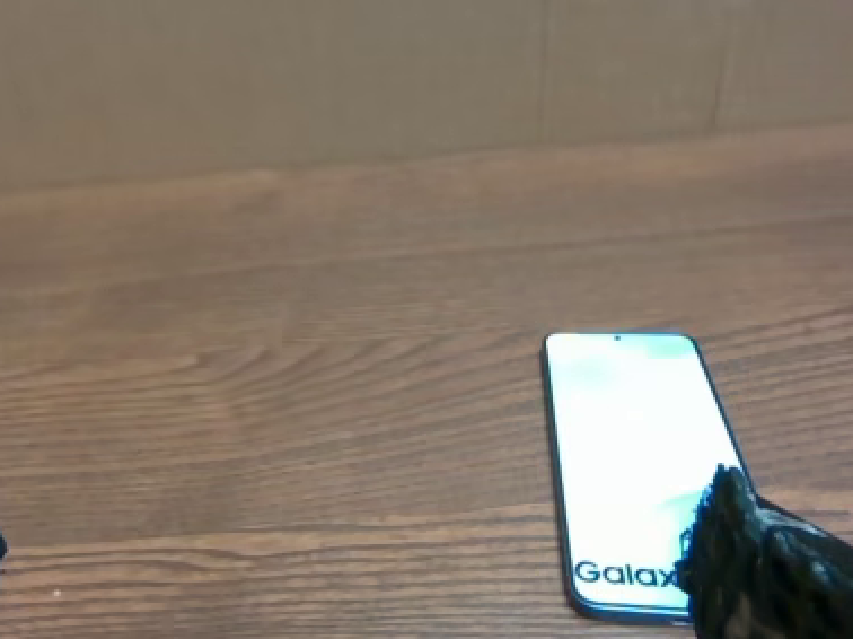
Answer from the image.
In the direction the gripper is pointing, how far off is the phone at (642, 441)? 17.3 centimeters.
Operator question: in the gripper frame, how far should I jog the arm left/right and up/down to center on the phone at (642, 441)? 12.1 centimeters to the right / 13.1 centimeters down.
